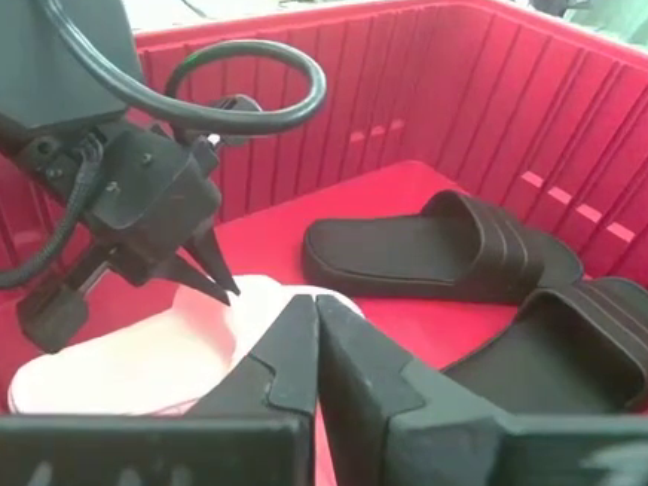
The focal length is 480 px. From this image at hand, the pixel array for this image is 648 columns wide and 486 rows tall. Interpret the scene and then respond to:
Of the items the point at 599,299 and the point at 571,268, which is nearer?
the point at 599,299

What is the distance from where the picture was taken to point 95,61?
0.528 ft

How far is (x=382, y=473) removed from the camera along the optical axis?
6.4cm

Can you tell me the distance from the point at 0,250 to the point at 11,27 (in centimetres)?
26.0

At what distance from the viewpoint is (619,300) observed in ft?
1.40

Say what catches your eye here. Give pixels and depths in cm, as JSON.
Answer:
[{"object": "pale slide", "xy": [149, 363], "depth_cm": 33.2}]

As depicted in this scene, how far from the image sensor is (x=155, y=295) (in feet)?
1.36

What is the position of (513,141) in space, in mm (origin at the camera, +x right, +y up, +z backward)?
(199, 108, -541)

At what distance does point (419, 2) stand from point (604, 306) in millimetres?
325

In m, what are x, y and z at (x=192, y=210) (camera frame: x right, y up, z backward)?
(-0.065, 0.016, -0.231)

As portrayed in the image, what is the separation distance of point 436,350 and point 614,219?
0.724 ft

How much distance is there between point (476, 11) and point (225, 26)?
0.935 ft

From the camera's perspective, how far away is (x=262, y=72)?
41.1 cm

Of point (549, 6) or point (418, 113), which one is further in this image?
point (549, 6)

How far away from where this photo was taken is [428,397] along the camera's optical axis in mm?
66

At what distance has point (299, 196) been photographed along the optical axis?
0.54 m

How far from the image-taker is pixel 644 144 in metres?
0.45

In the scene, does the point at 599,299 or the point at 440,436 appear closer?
the point at 440,436
